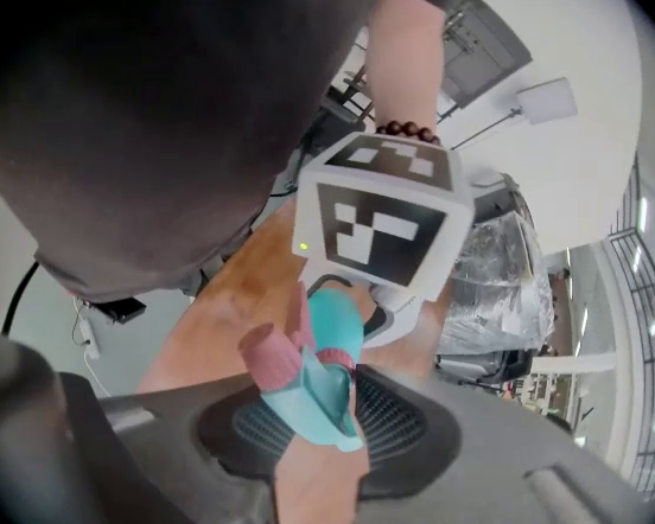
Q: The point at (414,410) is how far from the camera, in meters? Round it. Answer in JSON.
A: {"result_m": 0.05}
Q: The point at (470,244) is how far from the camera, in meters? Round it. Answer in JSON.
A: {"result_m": 0.70}
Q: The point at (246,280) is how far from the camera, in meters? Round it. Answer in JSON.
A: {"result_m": 0.30}
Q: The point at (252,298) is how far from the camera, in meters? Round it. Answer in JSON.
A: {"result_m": 0.30}
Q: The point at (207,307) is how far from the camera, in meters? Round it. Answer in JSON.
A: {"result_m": 0.26}
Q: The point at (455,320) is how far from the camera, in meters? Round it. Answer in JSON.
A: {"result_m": 0.68}
